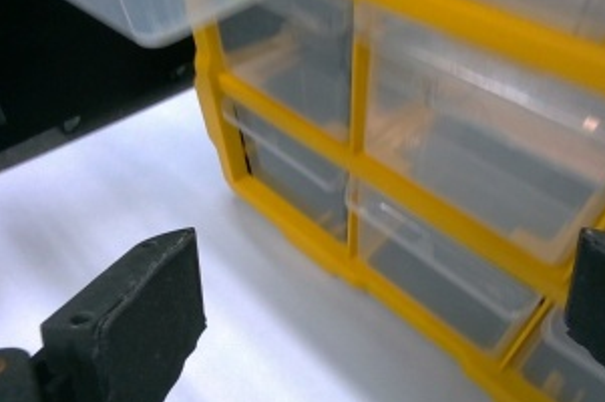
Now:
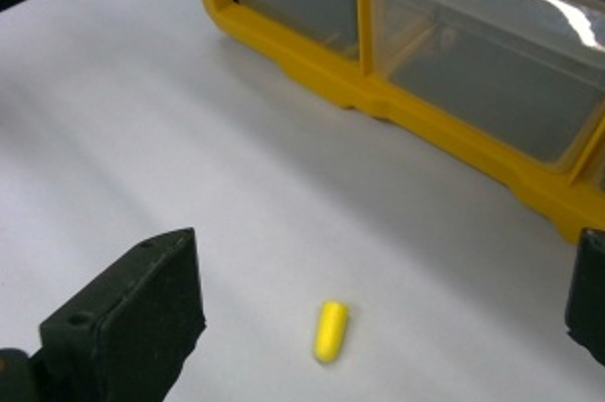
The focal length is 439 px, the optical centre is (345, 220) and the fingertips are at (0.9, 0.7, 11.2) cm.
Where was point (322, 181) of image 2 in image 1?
[311, 342]
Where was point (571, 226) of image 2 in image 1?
out of view
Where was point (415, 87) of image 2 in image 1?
[388, 273]
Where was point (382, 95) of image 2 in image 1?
[363, 275]
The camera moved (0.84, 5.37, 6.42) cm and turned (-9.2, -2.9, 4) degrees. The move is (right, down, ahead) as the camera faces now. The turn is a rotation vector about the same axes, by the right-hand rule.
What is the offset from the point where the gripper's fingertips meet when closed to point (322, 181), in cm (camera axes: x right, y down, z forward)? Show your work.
Same point in image 1: (311, 342)
Lens distortion: small
With the camera's turn undone = (311, 342) rotated by (9.2, 2.9, -4) degrees = (340, 270)
Parallax in y = 270 - 181 = 89 px
Pixels from centre = 270 - 220 = 50 px
Depth = (focal length · move down - pixels from centre · move ahead) / parallax = (439 · 5.37 - 50 · 6.42) / 89 = (2357.43 - 321) / 89 = 2036.43 / 89 = 22.9 cm
Right of the camera = (x - centre x) · depth / focal length = (322 - 345) · 22.9 / 439 = -1.2 cm
Down from the camera = (y - centre y) · depth / focal length = (181 - 220) · 22.9 / 439 = -2.0 cm
Offset = (right, down, depth) - fingertips = (-1.2, -2.0, 22.9) - (0.9, 0.7, 11.2) = (-2.1, -2.7, 11.7) cm
Between the fingers? no
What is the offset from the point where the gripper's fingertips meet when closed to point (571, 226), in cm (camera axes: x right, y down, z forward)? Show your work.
Same point in image 1: out of view, so can't triangulate
Depth ≈ 19.5 cm
Right of the camera ≈ 10.2 cm
Down from the camera ≈ 0.2 cm
Offset = (right, down, depth) - fingertips = (10.2, 0.2, 19.5) - (0.9, 0.7, 11.2) = (9.3, -0.5, 8.3) cm
Between the fingers? no
